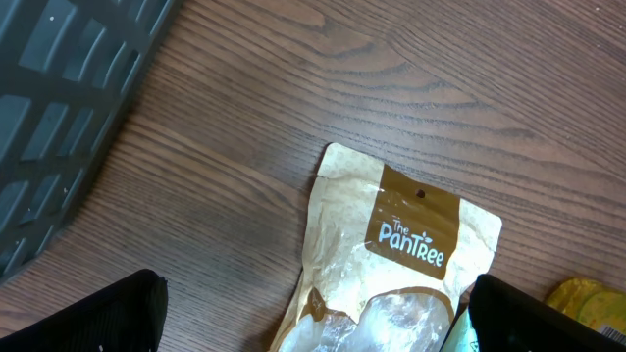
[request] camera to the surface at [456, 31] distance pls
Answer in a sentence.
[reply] From the look of it, the surface at [456, 31] is 23.8 centimeters from the camera.
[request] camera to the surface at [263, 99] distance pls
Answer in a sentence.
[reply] From the look of it, the surface at [263, 99] is 22.9 centimeters from the camera.
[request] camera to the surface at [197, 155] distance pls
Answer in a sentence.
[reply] From the look of it, the surface at [197, 155] is 22.8 centimeters from the camera.
